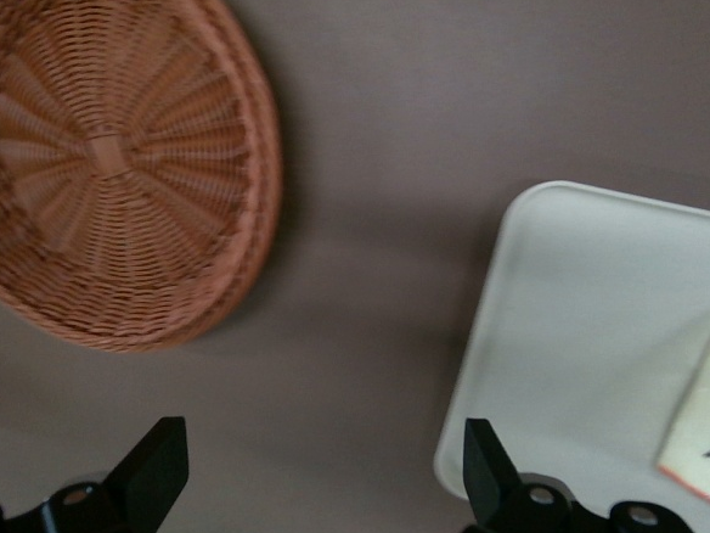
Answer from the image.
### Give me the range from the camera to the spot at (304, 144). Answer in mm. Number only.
343

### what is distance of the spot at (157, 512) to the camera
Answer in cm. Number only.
12.7

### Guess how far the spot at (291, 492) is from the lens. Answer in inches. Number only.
17.1

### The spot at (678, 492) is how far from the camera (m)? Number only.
0.352

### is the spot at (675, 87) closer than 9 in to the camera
No.

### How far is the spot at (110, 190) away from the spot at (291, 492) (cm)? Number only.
30.7

